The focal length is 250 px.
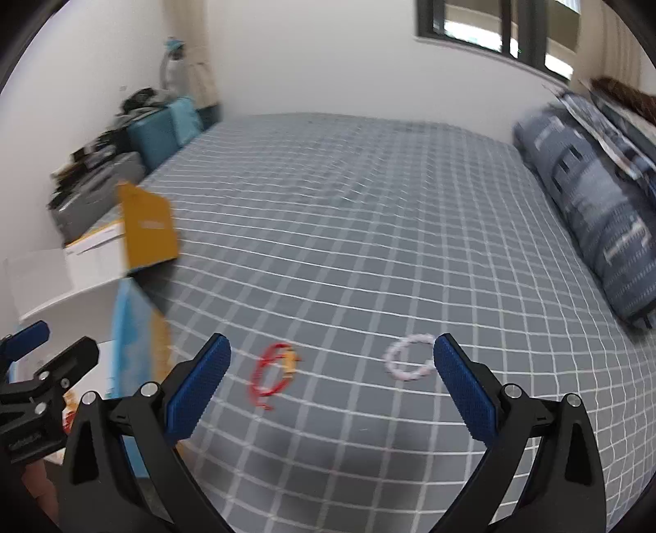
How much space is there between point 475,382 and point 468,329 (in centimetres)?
29.1

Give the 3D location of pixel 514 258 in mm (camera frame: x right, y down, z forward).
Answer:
(374, -17, 428)

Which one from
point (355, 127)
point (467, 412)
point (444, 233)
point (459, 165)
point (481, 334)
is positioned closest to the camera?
point (467, 412)

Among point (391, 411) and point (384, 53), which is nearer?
point (391, 411)

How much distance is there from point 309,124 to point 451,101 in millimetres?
593

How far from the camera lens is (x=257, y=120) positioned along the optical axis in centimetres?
98.0

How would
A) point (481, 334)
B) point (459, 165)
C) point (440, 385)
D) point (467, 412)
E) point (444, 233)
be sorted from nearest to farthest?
point (467, 412)
point (440, 385)
point (481, 334)
point (444, 233)
point (459, 165)

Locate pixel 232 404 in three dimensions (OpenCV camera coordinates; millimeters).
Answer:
(-121, 163, 250)

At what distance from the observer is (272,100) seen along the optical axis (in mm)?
972

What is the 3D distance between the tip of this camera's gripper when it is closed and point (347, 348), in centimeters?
19.2

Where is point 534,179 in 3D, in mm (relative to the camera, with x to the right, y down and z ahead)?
(717, -314, 652)

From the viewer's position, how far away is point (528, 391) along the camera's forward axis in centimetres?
23.4

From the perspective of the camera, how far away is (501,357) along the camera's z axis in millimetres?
280

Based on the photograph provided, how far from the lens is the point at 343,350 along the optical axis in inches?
12.06

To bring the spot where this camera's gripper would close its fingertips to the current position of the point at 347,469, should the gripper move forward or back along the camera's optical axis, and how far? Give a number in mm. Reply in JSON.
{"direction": "forward", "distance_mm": 72}

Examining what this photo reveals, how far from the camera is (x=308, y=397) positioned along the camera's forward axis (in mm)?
260

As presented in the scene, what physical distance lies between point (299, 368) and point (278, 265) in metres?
0.192

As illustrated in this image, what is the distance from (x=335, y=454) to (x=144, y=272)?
0.465 meters

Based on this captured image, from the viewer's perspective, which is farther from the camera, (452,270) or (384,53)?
(384,53)

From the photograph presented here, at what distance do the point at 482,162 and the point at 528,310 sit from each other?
23.49 inches

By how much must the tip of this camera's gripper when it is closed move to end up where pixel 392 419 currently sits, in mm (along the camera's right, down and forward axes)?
(63, 133, 110)

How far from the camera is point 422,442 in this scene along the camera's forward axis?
0.216 m

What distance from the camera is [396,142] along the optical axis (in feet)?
2.609

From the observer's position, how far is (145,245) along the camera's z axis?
0.288 m

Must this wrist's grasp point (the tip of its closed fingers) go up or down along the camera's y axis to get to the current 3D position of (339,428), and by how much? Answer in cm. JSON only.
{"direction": "down", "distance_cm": 13.9}

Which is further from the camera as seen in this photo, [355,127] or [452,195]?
[355,127]

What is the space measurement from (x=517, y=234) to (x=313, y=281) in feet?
1.604
